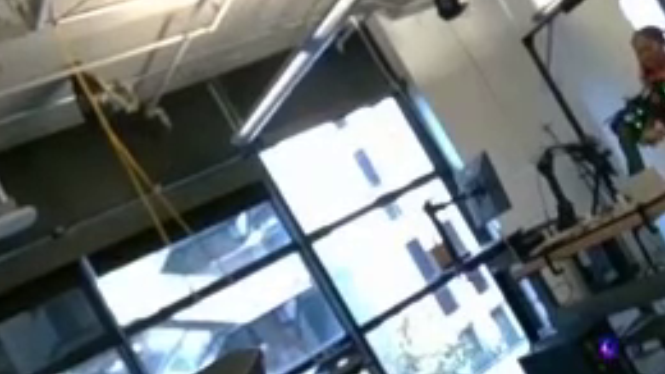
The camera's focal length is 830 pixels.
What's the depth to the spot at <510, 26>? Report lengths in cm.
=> 451.8 cm
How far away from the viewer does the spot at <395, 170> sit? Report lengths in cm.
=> 466.2 cm
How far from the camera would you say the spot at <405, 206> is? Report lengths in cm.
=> 463.2 cm
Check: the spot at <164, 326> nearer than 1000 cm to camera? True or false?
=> true
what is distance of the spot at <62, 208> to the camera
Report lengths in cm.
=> 442.7 cm
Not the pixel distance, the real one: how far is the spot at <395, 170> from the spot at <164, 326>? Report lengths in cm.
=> 150.4 cm
